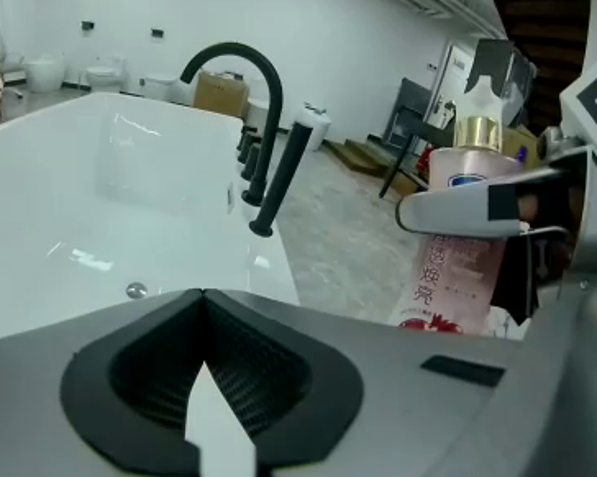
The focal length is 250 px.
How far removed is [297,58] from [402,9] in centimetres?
172.0

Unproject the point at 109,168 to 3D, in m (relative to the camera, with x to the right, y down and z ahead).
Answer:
(-0.765, -0.265, 0.783)

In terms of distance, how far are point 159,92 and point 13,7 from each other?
250.2 centimetres

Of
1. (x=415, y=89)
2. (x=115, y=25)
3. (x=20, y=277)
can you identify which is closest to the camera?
(x=20, y=277)

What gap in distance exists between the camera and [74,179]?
1.947ft

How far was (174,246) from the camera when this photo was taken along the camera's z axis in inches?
32.13

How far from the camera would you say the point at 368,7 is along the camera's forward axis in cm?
253.0

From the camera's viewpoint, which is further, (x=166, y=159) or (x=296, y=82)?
(x=296, y=82)

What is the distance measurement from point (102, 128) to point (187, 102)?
2.46 m

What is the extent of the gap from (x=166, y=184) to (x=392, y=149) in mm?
3575

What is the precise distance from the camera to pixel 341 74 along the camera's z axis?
3013mm

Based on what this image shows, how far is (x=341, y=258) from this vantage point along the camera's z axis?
140.5 centimetres

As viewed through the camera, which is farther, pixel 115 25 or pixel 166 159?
pixel 115 25

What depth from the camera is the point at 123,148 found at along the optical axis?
2.578 ft

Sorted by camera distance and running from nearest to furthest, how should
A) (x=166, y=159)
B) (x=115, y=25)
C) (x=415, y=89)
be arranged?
1. (x=166, y=159)
2. (x=115, y=25)
3. (x=415, y=89)

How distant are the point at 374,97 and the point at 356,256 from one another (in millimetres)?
2877

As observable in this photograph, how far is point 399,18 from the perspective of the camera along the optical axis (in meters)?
2.71

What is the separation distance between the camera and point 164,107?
820 mm

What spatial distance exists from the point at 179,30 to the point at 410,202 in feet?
11.36

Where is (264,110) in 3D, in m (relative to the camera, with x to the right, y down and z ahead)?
(-0.313, -1.454, 2.606)

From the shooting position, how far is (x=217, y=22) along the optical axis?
217.8 cm

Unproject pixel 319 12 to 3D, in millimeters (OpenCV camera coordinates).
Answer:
(512, -2744, 2431)
